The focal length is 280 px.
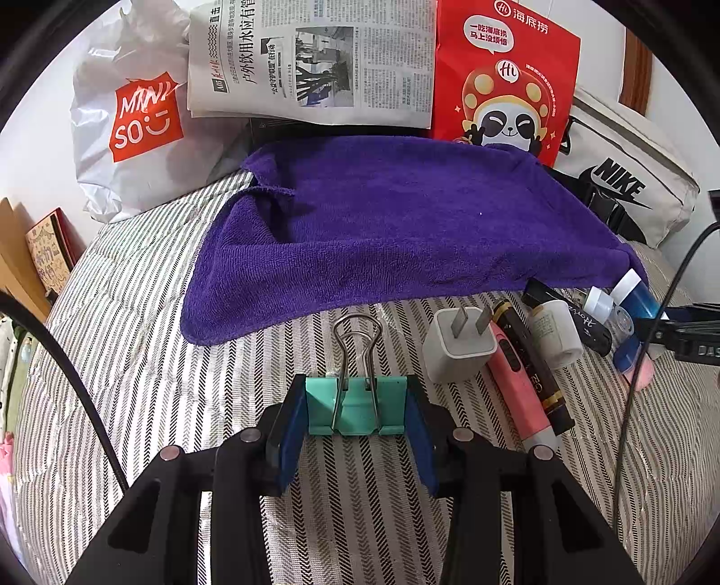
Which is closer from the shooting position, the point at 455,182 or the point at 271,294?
the point at 271,294

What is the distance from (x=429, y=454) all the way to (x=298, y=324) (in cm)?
10.0

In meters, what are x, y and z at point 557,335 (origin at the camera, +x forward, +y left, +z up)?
(0.117, -0.107, -0.012)

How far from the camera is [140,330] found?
14.4cm

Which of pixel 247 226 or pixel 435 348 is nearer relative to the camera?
pixel 435 348

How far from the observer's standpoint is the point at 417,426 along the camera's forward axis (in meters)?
0.087

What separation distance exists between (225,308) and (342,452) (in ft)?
0.304

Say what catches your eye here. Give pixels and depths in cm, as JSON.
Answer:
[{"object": "teal binder clip", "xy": [356, 405], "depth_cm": 10.7}, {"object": "white charger plug", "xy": [459, 347], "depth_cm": 11.1}]

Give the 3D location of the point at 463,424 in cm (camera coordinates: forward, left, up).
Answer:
(11.4, -5.0, -5.2)

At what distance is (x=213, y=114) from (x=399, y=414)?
0.806ft

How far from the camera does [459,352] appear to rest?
11.0 cm

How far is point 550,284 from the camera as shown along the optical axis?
166 millimetres

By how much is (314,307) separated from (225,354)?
5.6cm

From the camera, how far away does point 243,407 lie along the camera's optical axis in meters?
0.118

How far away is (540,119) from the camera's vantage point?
24.7 cm

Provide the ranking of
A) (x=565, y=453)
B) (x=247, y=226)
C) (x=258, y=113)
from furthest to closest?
(x=258, y=113) > (x=247, y=226) > (x=565, y=453)

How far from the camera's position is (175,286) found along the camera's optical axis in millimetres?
168

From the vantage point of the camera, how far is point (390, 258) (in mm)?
138
